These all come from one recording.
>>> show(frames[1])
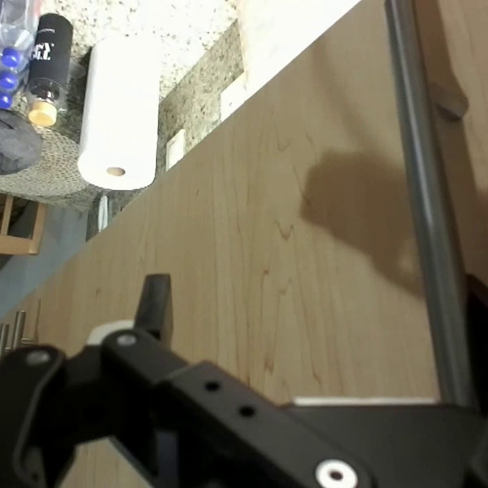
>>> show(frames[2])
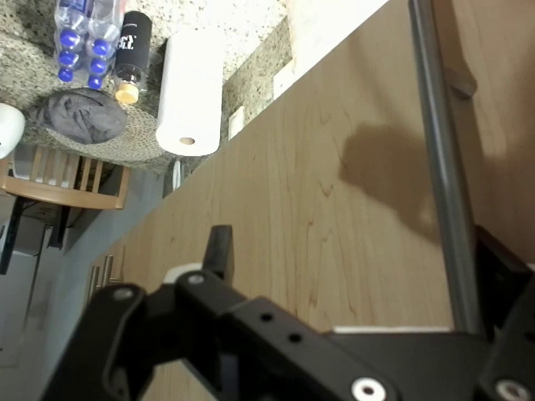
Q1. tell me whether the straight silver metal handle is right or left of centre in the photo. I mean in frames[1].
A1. right

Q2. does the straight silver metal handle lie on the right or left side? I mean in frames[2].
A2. right

